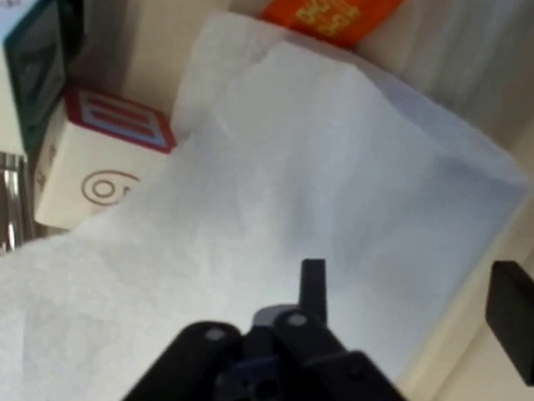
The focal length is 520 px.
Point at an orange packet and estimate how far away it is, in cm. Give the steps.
Pixel: (337, 13)
Endpoints: (261, 15), (391, 15)
Apparent size = 391 − 261 = 130 px
Physical size ≈ 3.7 cm
Depth = focal length × physical size ÷ apparent size = 520 × 3.7 ÷ 130 = 14.8 cm
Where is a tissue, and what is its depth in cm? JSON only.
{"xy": [280, 166], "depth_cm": 15.8}
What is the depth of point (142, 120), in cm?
14.8
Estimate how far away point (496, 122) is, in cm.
16.6
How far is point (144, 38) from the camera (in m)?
0.15
